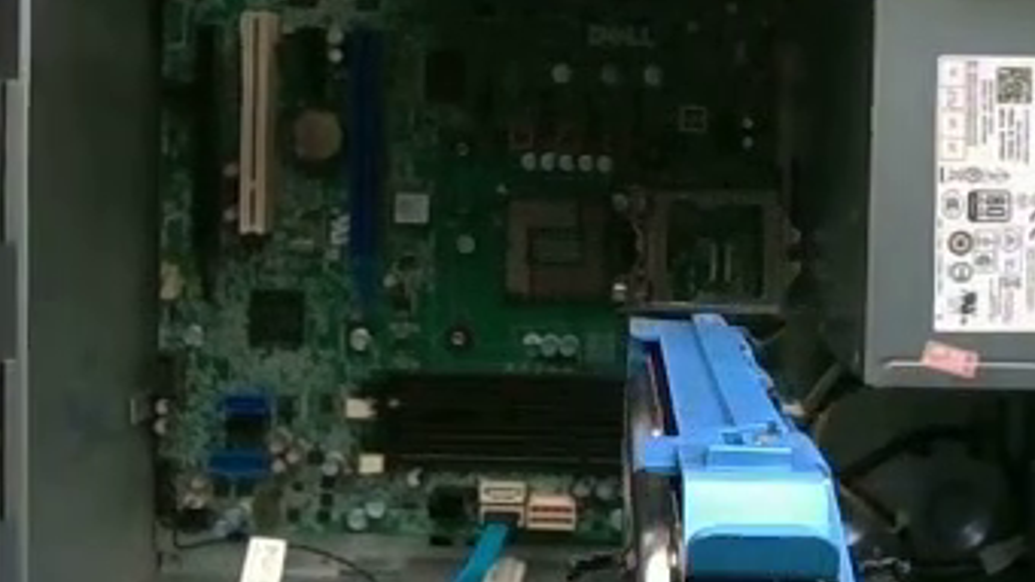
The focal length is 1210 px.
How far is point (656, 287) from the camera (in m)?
0.472
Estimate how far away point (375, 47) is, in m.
0.468
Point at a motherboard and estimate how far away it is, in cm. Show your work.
Pixel: (452, 163)
Endpoints: (163, 228), (787, 240)
Apparent size = √((787 - 163)² + (240 - 228)²) = 624 px
Real size ≈ 24.4 cm
Depth = focal length × real size / apparent size = 1210 × 24.4 / 624 = 47.3 cm
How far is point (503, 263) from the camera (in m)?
0.477
